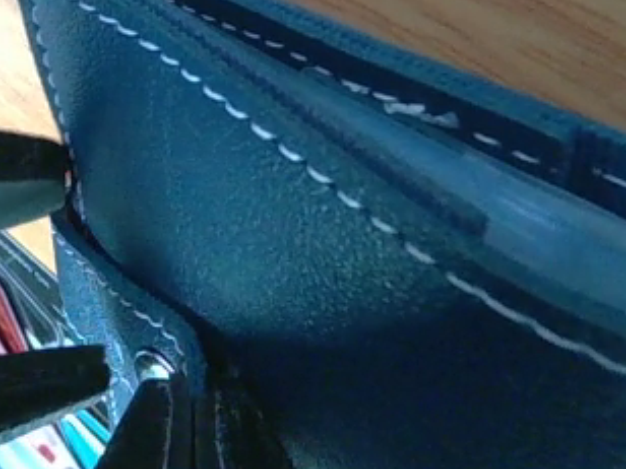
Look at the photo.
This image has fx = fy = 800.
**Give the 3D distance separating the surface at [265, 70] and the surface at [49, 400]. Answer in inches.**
1.8 in.

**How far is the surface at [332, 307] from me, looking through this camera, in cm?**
6.8 cm.

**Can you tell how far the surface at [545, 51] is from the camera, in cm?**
5.8 cm.

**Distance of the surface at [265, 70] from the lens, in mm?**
66 mm.

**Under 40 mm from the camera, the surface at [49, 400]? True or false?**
False.

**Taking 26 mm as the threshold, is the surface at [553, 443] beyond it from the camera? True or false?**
True.

